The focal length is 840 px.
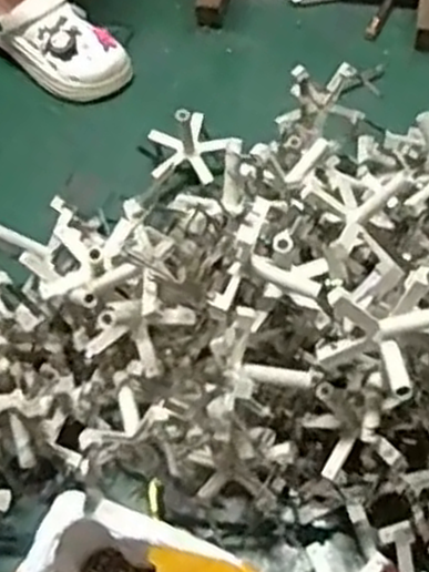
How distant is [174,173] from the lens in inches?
40.56

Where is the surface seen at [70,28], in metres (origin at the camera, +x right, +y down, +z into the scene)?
(-0.190, -0.342, 1.121)

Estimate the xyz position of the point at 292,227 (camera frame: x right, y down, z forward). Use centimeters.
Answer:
(7.2, -5.4, 77.4)

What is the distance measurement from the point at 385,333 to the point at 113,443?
0.871 ft

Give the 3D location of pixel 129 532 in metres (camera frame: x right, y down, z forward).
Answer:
(-0.070, 0.204, 0.714)

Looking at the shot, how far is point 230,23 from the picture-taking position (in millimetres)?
1211

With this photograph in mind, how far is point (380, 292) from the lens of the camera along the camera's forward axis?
2.432 ft

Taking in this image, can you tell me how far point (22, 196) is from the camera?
108.4cm

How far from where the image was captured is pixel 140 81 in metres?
1.16

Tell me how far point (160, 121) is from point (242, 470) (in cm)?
53.8

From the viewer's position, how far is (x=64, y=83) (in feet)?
3.71

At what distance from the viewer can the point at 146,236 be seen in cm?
76.5

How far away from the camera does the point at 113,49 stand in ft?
3.68

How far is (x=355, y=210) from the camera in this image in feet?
2.50

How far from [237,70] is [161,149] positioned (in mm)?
202

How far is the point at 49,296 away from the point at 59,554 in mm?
236

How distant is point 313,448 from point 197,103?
517 millimetres
